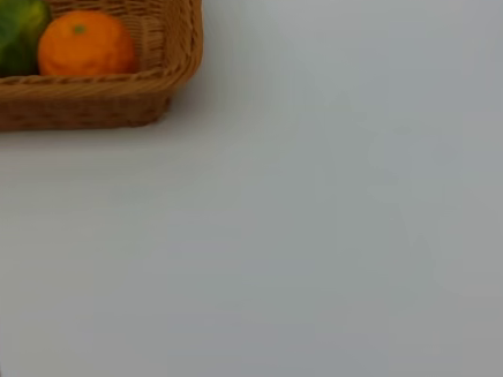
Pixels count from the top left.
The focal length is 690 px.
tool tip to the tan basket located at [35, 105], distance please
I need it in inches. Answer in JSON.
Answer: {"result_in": 16.5}
